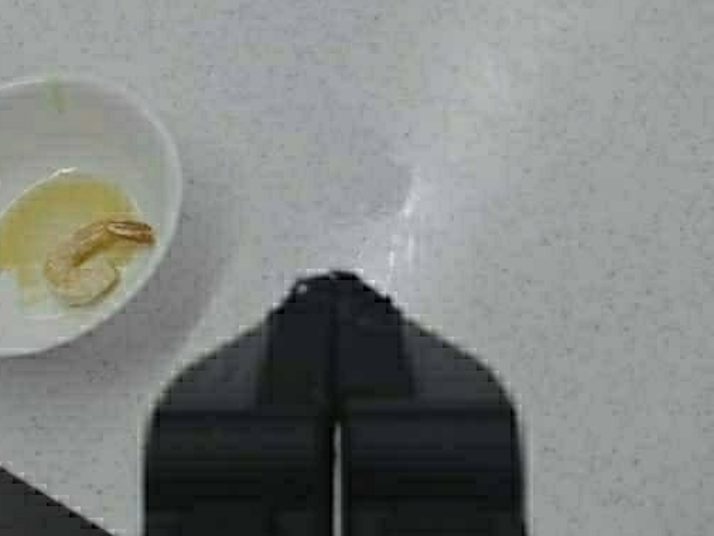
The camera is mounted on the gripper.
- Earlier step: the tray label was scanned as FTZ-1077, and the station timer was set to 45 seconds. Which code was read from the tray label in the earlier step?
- FTZ-1077
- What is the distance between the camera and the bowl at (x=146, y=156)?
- about 438 mm
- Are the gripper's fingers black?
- Yes, they are black
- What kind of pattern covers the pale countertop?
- Small dark speckles
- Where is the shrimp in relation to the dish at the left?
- The shrimp is inside the white bowl.
